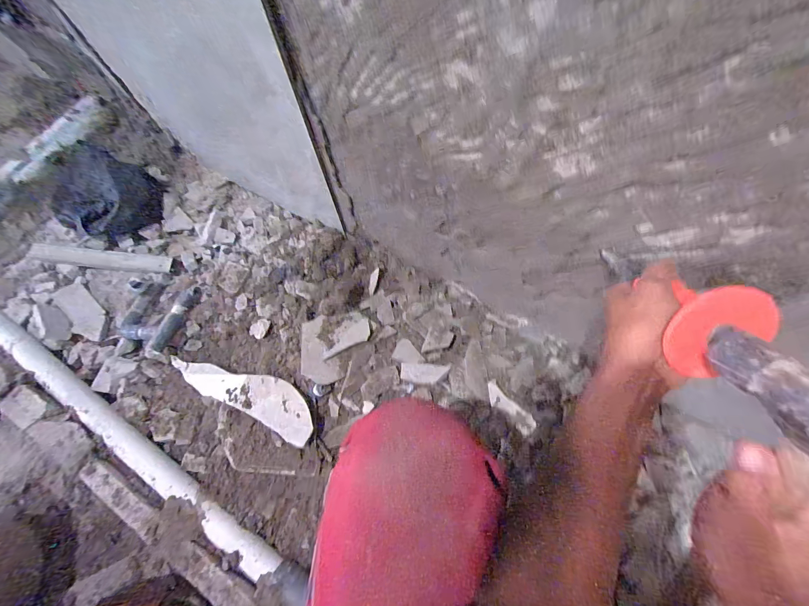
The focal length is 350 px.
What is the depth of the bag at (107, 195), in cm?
82.1
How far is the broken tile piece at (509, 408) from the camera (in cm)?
60.7
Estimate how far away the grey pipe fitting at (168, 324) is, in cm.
72.5
